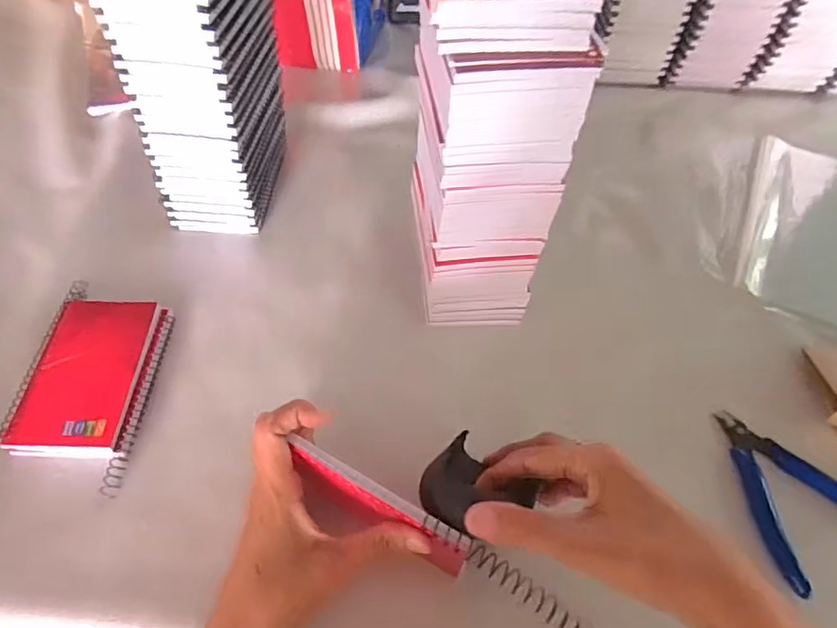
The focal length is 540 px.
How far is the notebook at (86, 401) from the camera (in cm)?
42.9
